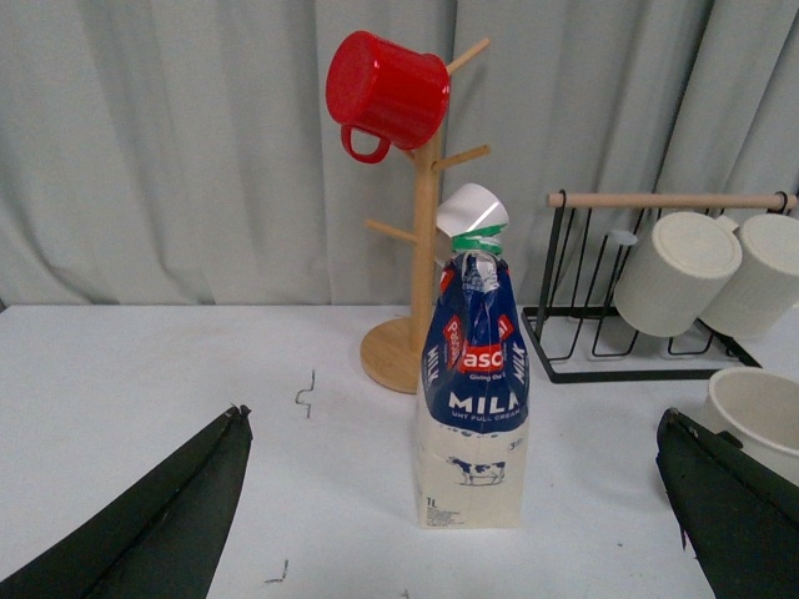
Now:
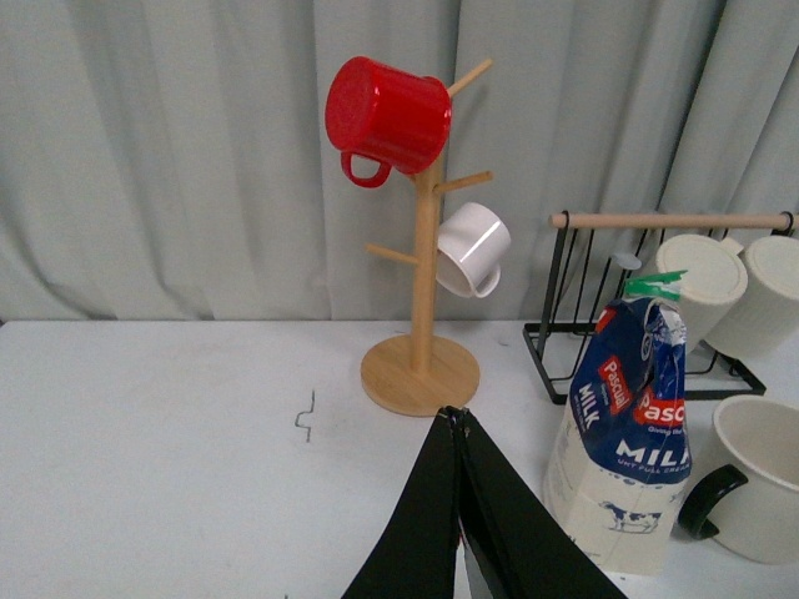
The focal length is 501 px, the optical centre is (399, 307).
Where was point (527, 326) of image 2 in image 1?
[525, 310]
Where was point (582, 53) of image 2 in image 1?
[578, 34]
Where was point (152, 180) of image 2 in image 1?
[155, 162]
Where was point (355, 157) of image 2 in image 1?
[354, 132]
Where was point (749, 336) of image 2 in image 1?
[745, 313]
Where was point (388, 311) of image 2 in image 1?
[388, 295]
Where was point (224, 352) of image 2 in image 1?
[225, 335]
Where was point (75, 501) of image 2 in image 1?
[78, 473]
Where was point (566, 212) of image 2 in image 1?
[563, 191]
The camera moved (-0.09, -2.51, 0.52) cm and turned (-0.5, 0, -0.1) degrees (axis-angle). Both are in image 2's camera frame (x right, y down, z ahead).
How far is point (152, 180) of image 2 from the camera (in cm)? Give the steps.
In image 1: (155, 162)
Lens distortion: small
Corrected for the turn = (155, 162) rotated by (0.5, 0, 0.1) degrees = (155, 157)
Parallax in y = 157 - 180 = -23 px
Pixels from centre = 157 - 307 = -150 px
Depth = (focal length * move down - pixels from centre * move ahead) / parallax = (501 * (-2.51) - (-150) * 0.52) / (-23) = (-1257.51 - (-78)) / (-23) = -1179.51 / (-23) = 51.3 cm
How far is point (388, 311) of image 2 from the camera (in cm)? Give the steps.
In image 1: (388, 295)
Lens distortion: small
Corrected for the turn = (388, 295) rotated by (0.5, 0, 0.1) degrees = (388, 291)
Parallax in y = 291 - 311 = -20 px
Pixels from centre = 291 - 307 = -16 px
Depth = (focal length * move down - pixels from centre * move ahead) / parallax = (501 * (-2.51) - (-16) * 0.52) / (-20) = (-1257.51 - (-8.32)) / (-20) = -1249.19 / (-20) = 62.5 cm
